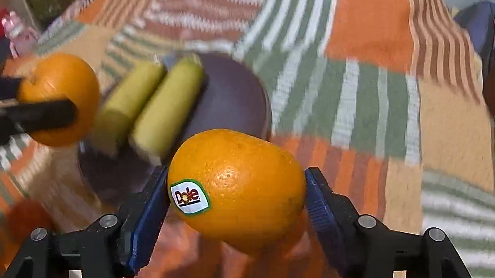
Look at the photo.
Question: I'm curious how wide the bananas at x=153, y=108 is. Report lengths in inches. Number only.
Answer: 1.6

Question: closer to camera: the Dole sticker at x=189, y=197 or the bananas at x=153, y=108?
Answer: Dole sticker

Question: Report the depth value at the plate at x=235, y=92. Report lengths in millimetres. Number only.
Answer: 242

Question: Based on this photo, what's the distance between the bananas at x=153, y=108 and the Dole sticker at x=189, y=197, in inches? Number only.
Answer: 5.3

